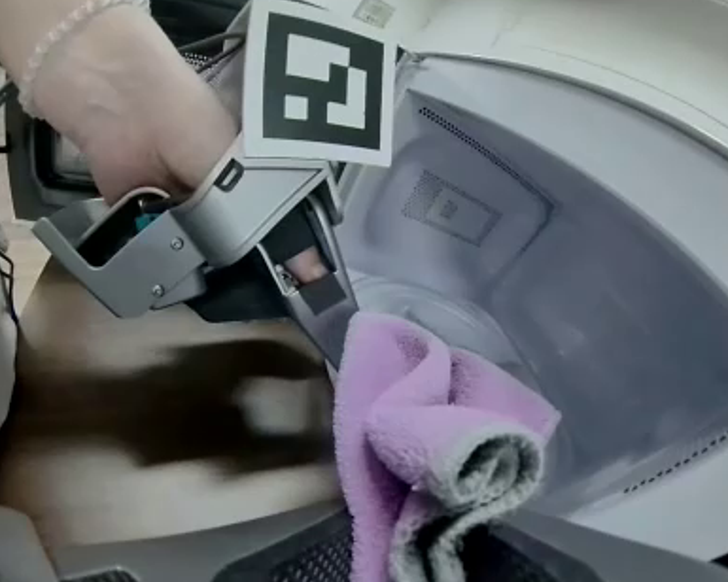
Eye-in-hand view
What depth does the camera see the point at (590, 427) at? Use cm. 23.5 cm
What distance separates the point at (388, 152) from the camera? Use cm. 12.9 cm
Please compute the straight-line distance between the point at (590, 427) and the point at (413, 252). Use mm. 302 mm
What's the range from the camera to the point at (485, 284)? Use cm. 40.2 cm
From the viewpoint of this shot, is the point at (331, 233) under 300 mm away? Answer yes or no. Yes
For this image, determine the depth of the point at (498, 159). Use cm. 27.6 cm
